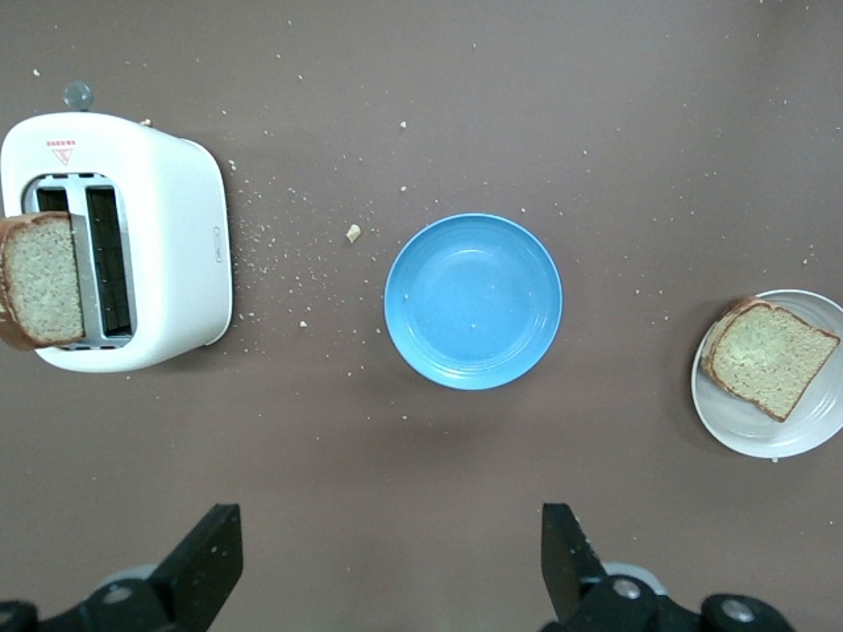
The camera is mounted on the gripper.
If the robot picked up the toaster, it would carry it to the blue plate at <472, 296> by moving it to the right in the frame.
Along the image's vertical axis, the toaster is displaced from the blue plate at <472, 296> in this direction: up.
